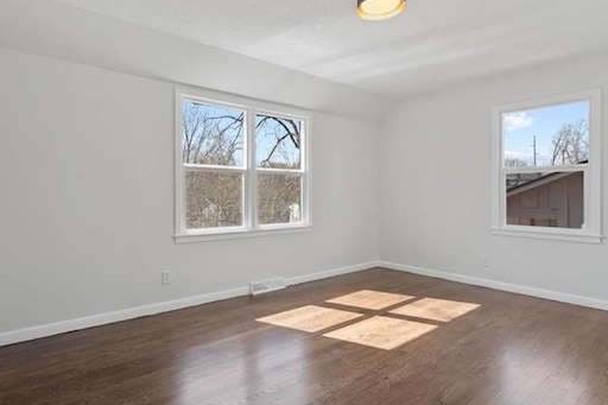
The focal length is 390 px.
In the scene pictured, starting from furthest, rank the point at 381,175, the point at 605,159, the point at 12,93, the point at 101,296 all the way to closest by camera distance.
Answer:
the point at 381,175
the point at 605,159
the point at 101,296
the point at 12,93

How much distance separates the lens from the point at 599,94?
4.12 meters

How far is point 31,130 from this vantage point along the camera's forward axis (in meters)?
2.99

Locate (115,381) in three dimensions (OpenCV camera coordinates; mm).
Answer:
(-1191, 1129, 2391)

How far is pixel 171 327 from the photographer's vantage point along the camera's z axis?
338cm

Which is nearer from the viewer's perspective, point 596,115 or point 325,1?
point 325,1

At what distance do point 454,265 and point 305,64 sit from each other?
3.26 m

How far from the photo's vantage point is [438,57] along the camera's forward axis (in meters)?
4.09

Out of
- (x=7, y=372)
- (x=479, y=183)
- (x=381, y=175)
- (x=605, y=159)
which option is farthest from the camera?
(x=381, y=175)

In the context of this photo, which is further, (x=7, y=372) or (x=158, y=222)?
(x=158, y=222)

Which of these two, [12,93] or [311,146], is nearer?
[12,93]

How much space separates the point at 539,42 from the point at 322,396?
3638 mm

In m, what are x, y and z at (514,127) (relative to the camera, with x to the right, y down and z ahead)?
(2.49, -0.90, 4.80)

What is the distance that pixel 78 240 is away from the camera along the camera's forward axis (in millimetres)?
3273

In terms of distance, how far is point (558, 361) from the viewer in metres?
2.87

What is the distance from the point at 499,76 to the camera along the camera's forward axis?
4.76 m

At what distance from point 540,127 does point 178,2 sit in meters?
4.08

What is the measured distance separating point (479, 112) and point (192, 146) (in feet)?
11.6

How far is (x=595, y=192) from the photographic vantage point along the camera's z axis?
4.17m

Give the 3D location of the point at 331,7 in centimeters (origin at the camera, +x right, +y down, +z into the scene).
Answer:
(21, -148, 294)

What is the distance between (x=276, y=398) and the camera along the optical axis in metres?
2.26

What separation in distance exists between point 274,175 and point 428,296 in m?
2.29

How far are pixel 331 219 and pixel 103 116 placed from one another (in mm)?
3254
